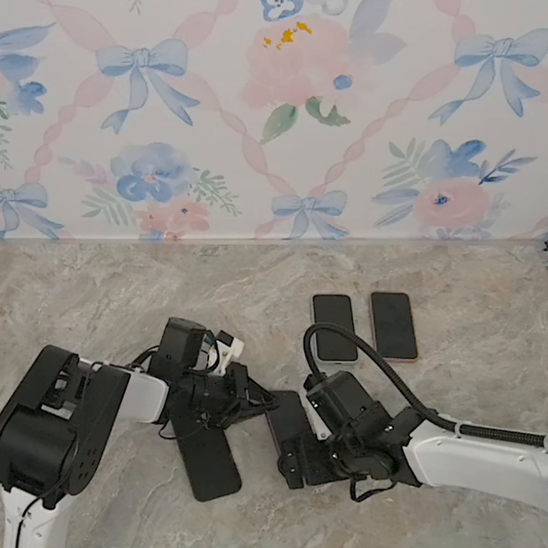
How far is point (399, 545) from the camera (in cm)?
87.3
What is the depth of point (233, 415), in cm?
93.4
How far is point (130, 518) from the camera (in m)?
0.895
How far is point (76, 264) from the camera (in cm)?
120.4
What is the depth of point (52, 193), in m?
1.183
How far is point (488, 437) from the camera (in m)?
0.588
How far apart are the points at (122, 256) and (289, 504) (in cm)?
57.5
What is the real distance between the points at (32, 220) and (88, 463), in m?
0.782
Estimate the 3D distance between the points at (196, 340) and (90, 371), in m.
0.267
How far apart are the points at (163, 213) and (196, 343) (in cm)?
40.6
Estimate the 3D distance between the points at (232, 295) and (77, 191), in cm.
35.1
